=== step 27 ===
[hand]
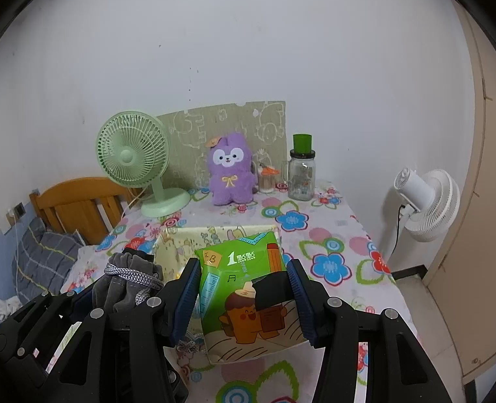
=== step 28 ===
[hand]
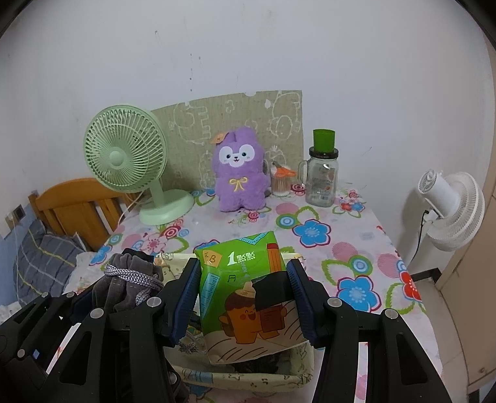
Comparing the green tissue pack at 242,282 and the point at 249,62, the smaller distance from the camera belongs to the green tissue pack at 242,282.
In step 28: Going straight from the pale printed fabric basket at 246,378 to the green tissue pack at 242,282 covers 99 mm.
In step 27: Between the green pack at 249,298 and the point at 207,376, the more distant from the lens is the point at 207,376.
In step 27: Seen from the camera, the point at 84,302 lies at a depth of 83 mm.
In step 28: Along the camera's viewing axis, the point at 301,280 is 91 mm out.
